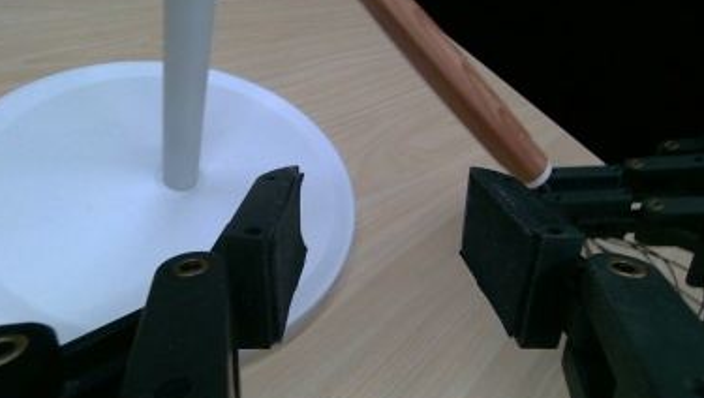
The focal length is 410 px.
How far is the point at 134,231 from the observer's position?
0.666 ft

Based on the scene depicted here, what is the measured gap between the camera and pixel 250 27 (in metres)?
0.37

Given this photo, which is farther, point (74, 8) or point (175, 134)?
point (74, 8)

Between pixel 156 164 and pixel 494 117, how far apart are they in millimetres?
183

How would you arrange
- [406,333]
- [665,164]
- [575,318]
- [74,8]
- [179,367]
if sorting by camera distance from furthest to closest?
[74,8] → [406,333] → [665,164] → [575,318] → [179,367]

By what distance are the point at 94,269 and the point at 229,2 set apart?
295mm

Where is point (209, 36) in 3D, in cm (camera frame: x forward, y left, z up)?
(16.9, 5.9, 6.7)

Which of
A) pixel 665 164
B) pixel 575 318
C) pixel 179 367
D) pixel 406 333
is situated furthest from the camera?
pixel 406 333

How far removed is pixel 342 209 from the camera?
25.6 centimetres

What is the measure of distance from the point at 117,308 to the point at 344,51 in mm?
306

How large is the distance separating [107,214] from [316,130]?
0.469 ft

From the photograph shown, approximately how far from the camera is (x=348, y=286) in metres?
0.24

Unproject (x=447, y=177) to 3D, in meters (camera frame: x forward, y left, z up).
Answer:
(0.329, -0.077, 0.017)

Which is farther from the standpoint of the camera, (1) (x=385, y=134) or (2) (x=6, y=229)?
(1) (x=385, y=134)

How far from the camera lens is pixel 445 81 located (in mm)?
150

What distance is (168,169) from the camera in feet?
0.71

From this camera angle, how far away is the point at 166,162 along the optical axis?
215mm

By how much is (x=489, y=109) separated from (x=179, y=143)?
147 mm

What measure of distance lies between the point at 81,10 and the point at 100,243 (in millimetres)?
218

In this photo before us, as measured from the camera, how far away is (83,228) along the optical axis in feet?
0.64

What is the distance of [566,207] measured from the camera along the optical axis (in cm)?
18.0

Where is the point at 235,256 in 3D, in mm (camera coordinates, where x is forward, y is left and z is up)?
(78, 22, -11)

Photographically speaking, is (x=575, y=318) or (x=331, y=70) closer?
(x=575, y=318)
